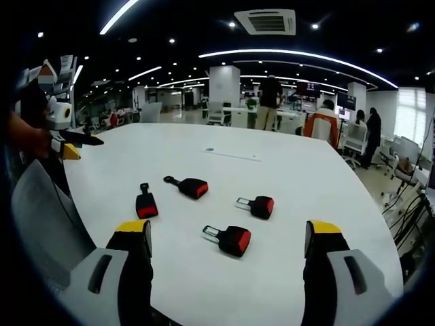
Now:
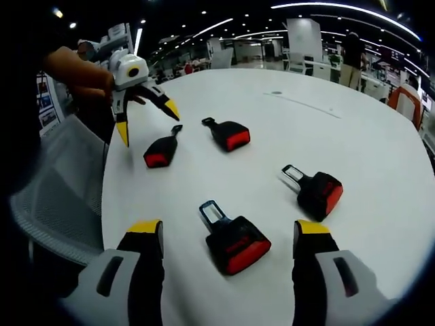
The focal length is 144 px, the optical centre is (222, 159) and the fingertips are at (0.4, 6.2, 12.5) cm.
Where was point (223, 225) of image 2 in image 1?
[222, 233]
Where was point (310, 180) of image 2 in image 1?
[255, 201]
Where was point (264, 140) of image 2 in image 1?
[216, 187]
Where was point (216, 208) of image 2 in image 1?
[212, 228]
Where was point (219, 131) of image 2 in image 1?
[183, 185]
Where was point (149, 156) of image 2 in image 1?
[141, 210]
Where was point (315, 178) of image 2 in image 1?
[256, 200]
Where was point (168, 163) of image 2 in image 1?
[157, 212]
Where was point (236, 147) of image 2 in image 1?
[201, 194]
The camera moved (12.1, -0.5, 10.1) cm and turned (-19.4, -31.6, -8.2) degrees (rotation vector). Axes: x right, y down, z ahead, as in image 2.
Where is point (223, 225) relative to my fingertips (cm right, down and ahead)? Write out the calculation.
In image 1: (222, 233)
Lens distortion: small
Corrected for the turn = (222, 233) rotated by (19.4, 31.6, 8.2) degrees = (297, 189)
Disparity in x = 297 - 223 = 74 px
Pixels from centre = 297 - 222 = 75 px
Depth = (focal length * move right - pixels from centre * move ahead) / disparity = (144 * 12.1 - 75 * 10.1) / 74 = (1742.4 - 757.5) / 74 = 984.9 / 74 = 13.3 cm
Right of the camera: about 0.1 cm
Down from the camera: about 6.6 cm
Offset = (right, down, depth) - fingertips = (0.1, 6.6, 13.3) - (0.4, 6.2, 12.5) = (-0.3, 0.4, 0.8) cm
Between the fingers? maybe
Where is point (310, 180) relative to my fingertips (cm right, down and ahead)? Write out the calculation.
In image 1: (255, 201)
Lens distortion: too large to triangulate
Estimated depth: about 14.8 cm
Right of the camera: about 10.7 cm
Down from the camera: about 2.6 cm
Offset = (right, down, depth) - fingertips = (10.7, 2.6, 14.8) - (0.4, 6.2, 12.5) = (10.3, -3.6, 2.3) cm
Between the fingers? no
